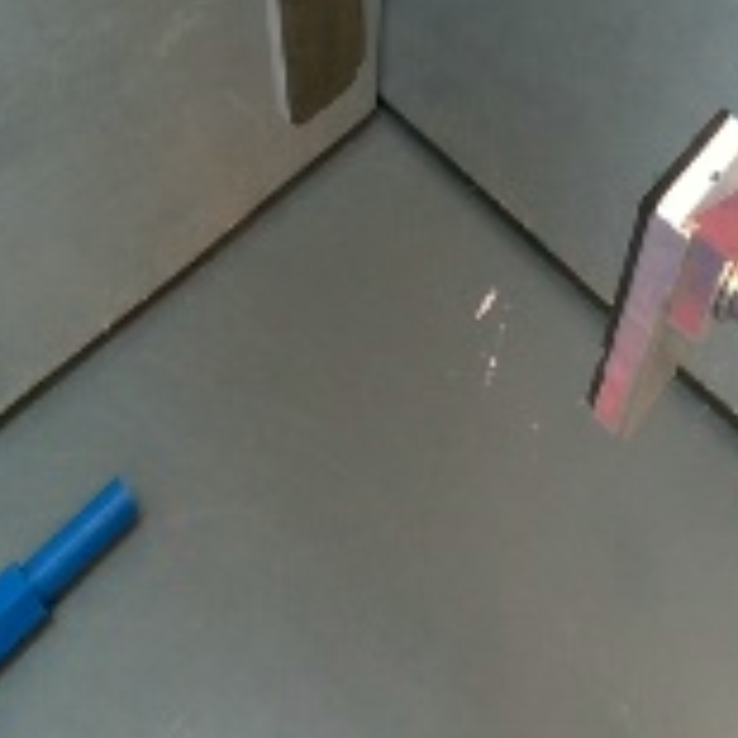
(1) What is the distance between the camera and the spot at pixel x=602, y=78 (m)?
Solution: 0.365 m.
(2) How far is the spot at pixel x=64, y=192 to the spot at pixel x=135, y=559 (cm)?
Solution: 13.4 cm.
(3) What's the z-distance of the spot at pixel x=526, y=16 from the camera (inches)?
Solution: 15.3 in.
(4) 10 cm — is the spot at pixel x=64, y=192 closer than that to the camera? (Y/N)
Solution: N.
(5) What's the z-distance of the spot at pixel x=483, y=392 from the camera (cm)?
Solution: 34.9 cm.
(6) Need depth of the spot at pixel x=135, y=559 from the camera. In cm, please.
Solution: 31.7 cm.
